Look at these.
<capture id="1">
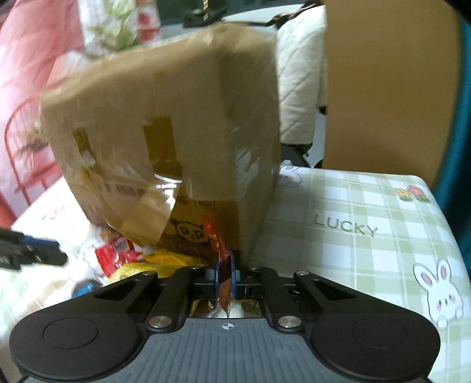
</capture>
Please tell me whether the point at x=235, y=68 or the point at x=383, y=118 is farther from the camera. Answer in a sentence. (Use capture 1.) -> I think the point at x=383, y=118.
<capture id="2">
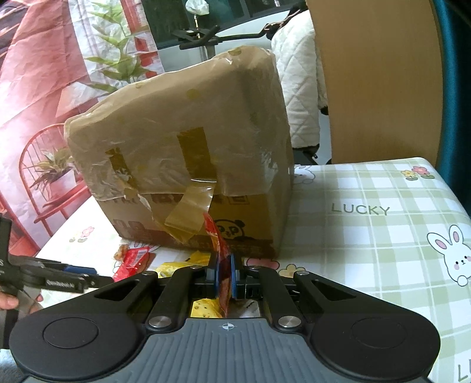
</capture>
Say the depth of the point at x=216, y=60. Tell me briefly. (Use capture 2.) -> 5.5 in or so.
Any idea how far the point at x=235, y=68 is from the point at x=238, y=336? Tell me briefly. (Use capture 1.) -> ~5.9 in
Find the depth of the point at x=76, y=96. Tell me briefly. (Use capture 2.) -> About 28.7 in.
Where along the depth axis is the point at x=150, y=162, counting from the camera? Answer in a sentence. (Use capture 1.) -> It's roughly 7.0 in from the lens.
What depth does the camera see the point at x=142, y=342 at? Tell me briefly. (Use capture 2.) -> Around 1.9 in.
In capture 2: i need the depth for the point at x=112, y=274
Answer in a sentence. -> It's roughly 11.9 in from the lens.
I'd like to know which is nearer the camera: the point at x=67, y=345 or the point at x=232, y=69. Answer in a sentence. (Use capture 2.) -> It's the point at x=67, y=345.
